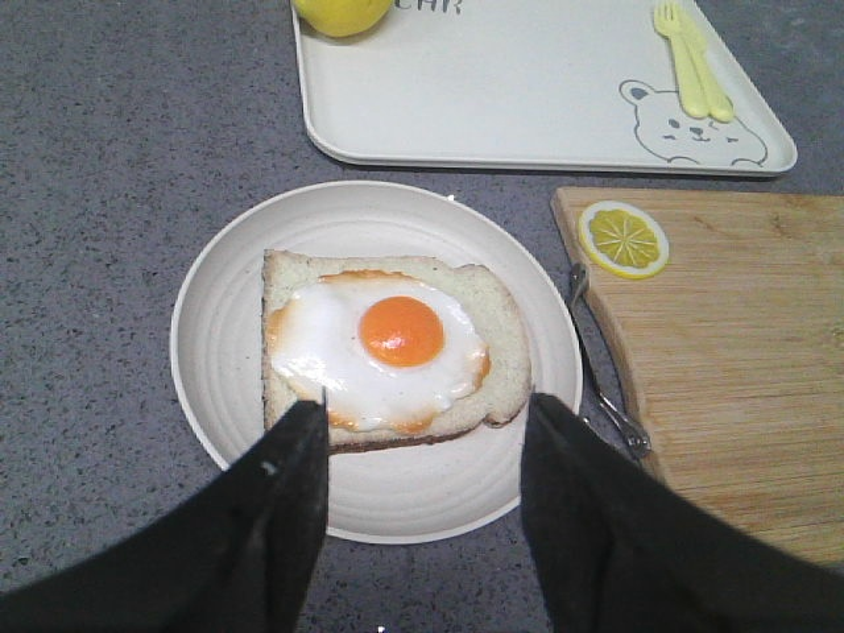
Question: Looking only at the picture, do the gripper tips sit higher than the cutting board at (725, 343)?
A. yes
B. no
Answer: B

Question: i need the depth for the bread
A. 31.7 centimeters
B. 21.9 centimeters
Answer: A

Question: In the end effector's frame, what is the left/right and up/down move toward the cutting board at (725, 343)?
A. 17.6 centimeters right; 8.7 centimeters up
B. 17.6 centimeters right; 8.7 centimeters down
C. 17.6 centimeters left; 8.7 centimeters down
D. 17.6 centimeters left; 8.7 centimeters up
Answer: B

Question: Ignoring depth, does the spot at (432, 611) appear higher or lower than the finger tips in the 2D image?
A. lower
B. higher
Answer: A

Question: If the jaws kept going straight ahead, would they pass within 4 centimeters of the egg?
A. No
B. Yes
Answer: A

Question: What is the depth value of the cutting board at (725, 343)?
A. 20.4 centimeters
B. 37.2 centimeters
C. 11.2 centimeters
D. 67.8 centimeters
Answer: B

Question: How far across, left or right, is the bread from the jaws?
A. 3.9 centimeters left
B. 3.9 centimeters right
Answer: B

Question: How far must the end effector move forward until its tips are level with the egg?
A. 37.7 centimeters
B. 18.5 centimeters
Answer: B

